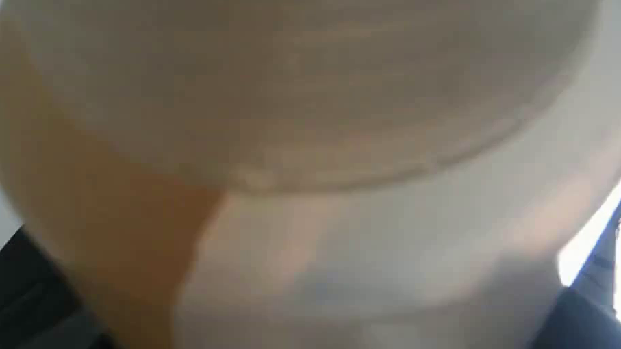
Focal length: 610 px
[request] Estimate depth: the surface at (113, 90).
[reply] Looks like 0.234m.
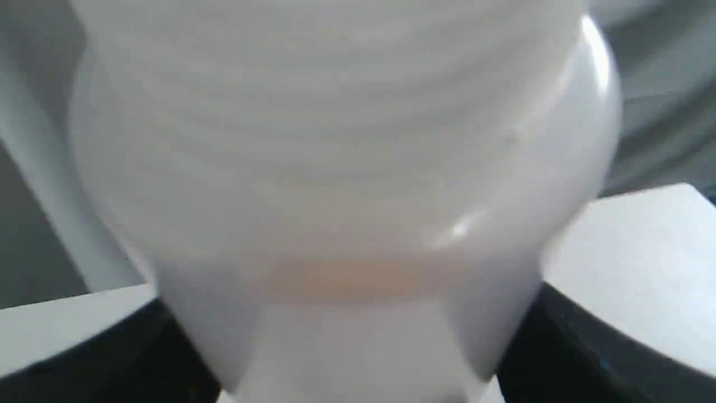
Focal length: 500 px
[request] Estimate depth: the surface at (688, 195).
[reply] Looks like 0.598m.
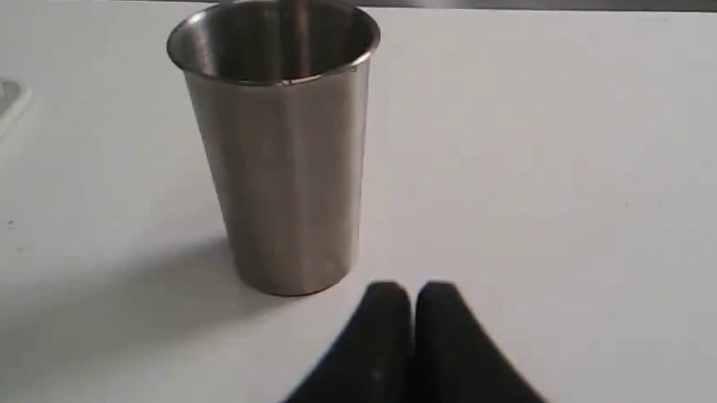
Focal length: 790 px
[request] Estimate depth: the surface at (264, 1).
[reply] Looks like 0.365m.
